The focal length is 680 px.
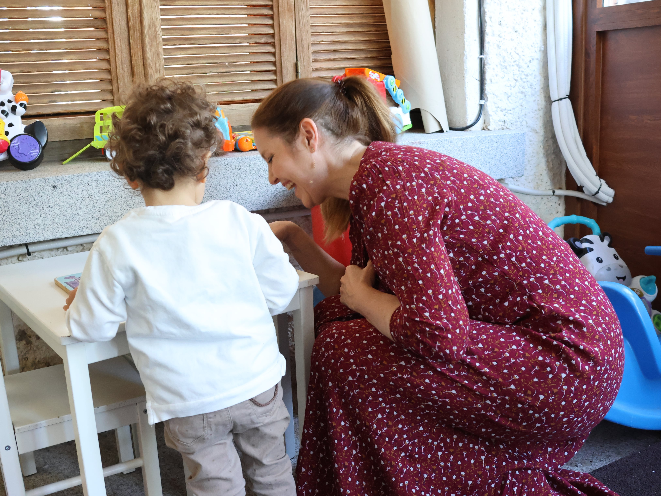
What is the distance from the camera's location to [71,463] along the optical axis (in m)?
1.72

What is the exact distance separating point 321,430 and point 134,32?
1.22 meters

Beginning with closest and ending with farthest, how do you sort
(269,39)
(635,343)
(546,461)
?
(546,461) → (635,343) → (269,39)

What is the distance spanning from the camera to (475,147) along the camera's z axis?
2137mm

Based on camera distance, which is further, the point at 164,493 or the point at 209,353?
the point at 164,493

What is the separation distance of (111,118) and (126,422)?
594mm

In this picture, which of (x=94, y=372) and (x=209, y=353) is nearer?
(x=209, y=353)

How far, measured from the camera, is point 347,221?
5.05 ft

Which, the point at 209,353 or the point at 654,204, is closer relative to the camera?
the point at 209,353

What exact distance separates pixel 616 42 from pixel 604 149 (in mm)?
350

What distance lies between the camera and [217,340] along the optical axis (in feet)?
3.65

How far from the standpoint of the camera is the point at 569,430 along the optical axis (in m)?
1.26

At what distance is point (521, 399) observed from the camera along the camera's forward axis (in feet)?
3.89

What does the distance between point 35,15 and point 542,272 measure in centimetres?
144

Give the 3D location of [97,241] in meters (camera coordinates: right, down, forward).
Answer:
(-0.36, -0.01, 1.05)

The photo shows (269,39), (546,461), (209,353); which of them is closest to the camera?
(209,353)

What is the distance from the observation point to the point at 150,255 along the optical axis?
1057 mm

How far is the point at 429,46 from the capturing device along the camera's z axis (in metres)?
2.19

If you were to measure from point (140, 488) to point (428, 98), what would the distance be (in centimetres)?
143

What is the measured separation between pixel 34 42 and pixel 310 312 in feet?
3.58

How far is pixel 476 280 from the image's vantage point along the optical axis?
4.06 feet

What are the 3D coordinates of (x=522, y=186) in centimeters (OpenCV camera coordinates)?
(67, -21, 237)

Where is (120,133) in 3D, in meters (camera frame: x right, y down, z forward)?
(-0.34, -0.19, 1.10)
